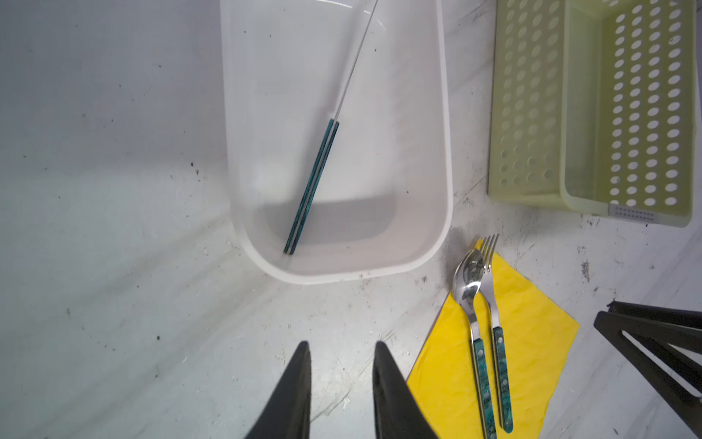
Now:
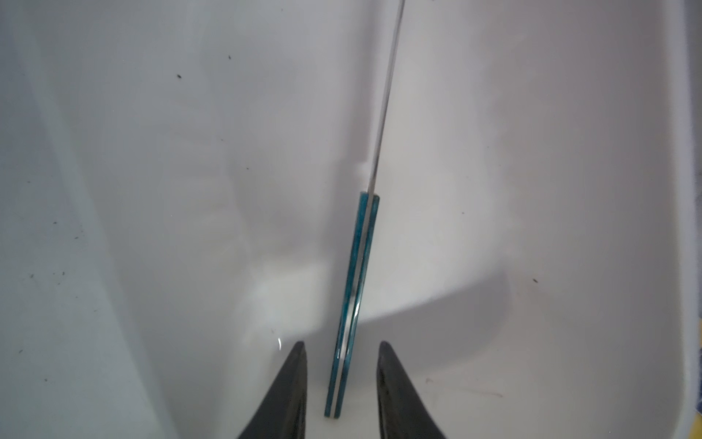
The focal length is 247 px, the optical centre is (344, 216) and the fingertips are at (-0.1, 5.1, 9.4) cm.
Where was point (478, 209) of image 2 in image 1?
[385, 153]
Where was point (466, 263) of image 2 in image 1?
[376, 182]
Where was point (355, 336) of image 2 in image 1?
[311, 202]
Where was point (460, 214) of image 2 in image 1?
[376, 154]
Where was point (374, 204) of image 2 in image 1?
[336, 126]
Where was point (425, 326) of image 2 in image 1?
[349, 213]
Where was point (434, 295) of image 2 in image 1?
[358, 196]
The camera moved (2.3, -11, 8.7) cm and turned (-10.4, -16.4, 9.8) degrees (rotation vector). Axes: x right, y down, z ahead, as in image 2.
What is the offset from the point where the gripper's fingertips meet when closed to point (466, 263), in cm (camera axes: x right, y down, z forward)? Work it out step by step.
Same point in image 1: (376, 182)
Lens distortion: small
Corrected for the turn = (376, 182) rotated by (10.4, 16.4, -9.8) degrees = (445, 117)
Disparity in y = 117 - 263 = -146 px
Pixels from centre = 117 - 216 = -99 px
Depth = (focal length * move down - pixels from centre * move ahead) / disparity = (247 * (-11) - (-99) * 8.7) / (-146) = (-2717 - (-861.3)) / (-146) = -1855.7 / (-146) = 12.7 cm
Right of the camera = (x - centre x) * depth / focal length = (466 - 344) * 12.7 / 247 = 6.3 cm
Down from the camera = (y - centre y) * depth / focal length = (263 - 216) * 12.7 / 247 = 2.4 cm
Offset = (right, down, depth) - fingertips = (6.3, 2.4, 12.7) - (-0.1, 5.1, 9.4) = (6.4, -2.7, 3.3) cm
Between the fingers? no
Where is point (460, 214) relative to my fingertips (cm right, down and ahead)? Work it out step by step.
Same point in image 1: (376, 154)
Lens distortion: small
Corrected for the turn = (376, 154) rotated by (10.4, 16.4, -9.8) degrees = (440, 84)
Disparity in y = 84 - 214 = -130 px
Pixels from centre = 84 - 216 = -132 px
Depth = (focal length * move down - pixels from centre * move ahead) / disparity = (247 * (-11) - (-132) * 8.7) / (-130) = (-2717 - (-1148.4)) / (-130) = -1568.6 / (-130) = 12.1 cm
Right of the camera = (x - centre x) * depth / focal length = (460 - 344) * 12.1 / 247 = 5.7 cm
Down from the camera = (y - centre y) * depth / focal length = (214 - 216) * 12.1 / 247 = -0.1 cm
Offset = (right, down, depth) - fingertips = (5.7, -0.1, 12.1) - (-0.1, 5.1, 9.4) = (5.8, -5.2, 2.7) cm
Between the fingers? no
